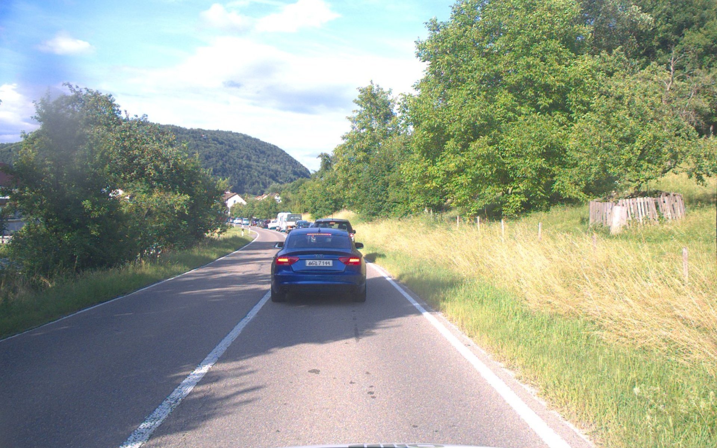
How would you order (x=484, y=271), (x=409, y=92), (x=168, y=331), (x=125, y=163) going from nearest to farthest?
1. (x=168, y=331)
2. (x=484, y=271)
3. (x=125, y=163)
4. (x=409, y=92)

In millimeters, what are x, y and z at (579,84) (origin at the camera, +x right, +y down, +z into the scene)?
(9978, -6016, 28026)

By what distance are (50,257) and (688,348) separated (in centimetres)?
1534

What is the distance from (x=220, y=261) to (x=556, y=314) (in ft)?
54.1

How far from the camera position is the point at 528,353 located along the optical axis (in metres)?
6.59

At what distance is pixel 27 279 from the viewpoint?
14.8 meters

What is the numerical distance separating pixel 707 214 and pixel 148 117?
76.3 ft

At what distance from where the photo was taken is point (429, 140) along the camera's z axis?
95.3 feet

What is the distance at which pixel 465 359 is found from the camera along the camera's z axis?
22.4 feet

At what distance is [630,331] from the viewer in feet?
21.2

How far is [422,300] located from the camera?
1218 cm

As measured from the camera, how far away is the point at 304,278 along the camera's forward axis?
34.7 feet

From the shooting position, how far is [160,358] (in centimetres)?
669

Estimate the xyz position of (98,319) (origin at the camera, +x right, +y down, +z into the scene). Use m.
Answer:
(-4.08, 1.45, 9.25)

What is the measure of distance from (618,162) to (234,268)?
12940 mm

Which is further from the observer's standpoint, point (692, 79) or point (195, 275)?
point (692, 79)

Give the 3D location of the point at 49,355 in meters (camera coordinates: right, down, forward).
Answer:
(-3.56, 1.46, 6.81)

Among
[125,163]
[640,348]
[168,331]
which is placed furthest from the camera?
[125,163]

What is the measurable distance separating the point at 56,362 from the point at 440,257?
564 inches

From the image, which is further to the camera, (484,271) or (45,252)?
(45,252)

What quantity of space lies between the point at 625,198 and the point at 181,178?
19.5 meters

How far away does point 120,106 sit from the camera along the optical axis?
30678mm

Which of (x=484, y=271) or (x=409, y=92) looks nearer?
(x=484, y=271)
